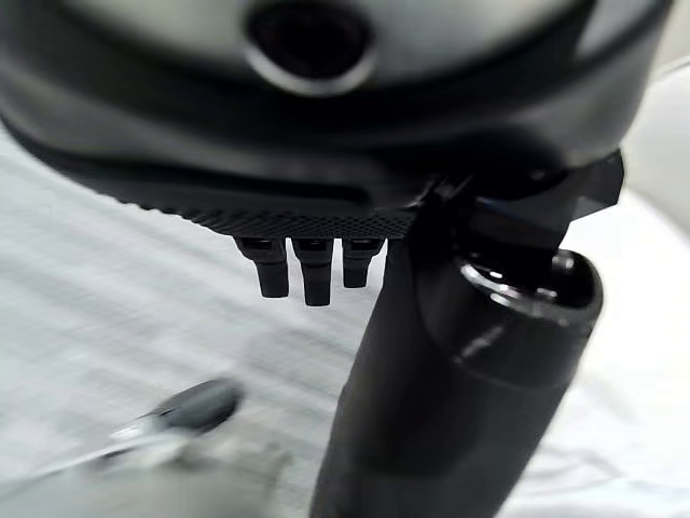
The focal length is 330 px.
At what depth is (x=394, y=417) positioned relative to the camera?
0.073 metres

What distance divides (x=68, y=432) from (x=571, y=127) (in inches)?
28.25

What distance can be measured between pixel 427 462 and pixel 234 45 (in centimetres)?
8.3

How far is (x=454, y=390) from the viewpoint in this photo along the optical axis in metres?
0.065

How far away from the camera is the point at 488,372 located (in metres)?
0.062

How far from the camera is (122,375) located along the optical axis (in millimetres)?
539

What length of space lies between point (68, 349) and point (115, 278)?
12.8 cm

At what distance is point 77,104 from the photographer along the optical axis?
45 millimetres

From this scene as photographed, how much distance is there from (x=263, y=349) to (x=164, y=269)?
0.226 m

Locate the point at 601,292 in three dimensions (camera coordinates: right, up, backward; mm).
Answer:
(46, -4, -62)

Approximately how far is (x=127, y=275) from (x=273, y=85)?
65.1 cm

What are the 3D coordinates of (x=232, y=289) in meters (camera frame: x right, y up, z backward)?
(-0.238, -0.033, -0.607)

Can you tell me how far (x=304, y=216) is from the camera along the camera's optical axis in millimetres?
73

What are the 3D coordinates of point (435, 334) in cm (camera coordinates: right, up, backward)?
(1.4, -1.2, -6.4)

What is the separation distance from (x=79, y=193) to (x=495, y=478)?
741mm

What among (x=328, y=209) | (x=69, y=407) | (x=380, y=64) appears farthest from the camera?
(x=69, y=407)

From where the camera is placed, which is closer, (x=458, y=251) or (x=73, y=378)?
(x=458, y=251)

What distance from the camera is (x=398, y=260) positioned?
0.071m

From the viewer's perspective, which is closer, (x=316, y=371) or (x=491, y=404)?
(x=491, y=404)

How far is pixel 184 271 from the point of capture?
0.591 metres

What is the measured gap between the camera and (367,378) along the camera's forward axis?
0.265ft

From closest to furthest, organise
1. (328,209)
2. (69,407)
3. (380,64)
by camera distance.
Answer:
(380,64)
(328,209)
(69,407)

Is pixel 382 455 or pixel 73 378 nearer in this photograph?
pixel 382 455
